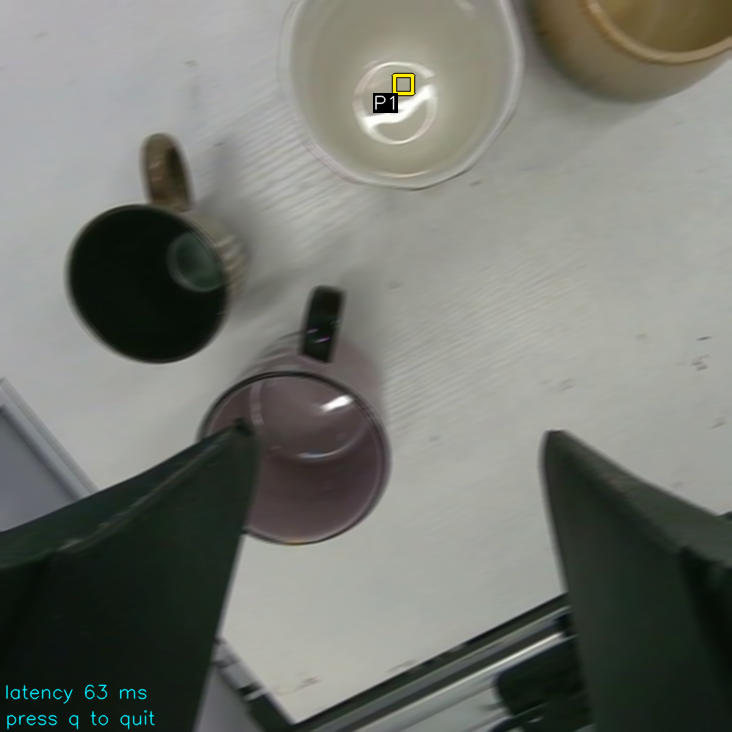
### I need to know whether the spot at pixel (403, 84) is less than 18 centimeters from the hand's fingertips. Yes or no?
No

